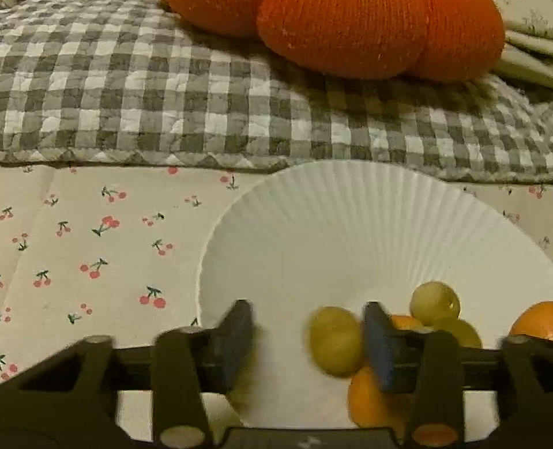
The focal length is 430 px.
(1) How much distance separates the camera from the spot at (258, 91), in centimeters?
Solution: 31 centimeters
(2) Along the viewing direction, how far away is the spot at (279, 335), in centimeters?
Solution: 18 centimeters
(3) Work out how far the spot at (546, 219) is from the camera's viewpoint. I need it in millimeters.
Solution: 315 millimeters
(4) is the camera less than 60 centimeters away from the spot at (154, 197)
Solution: Yes
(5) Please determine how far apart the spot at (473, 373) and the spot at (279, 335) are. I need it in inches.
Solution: 4 inches
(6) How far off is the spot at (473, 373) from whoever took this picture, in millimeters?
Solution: 92 millimeters
